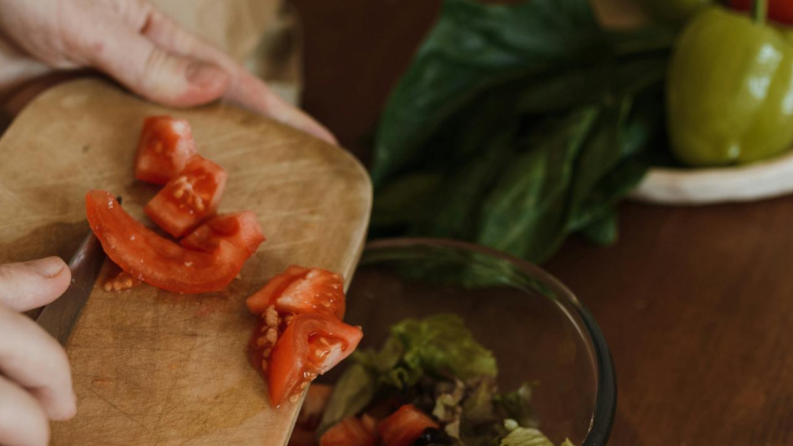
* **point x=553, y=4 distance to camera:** 74 cm
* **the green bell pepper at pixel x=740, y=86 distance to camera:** 65 cm
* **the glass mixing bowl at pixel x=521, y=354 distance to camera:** 59 cm
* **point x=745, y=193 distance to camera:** 68 cm
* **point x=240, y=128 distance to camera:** 63 cm
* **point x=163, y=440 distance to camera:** 50 cm
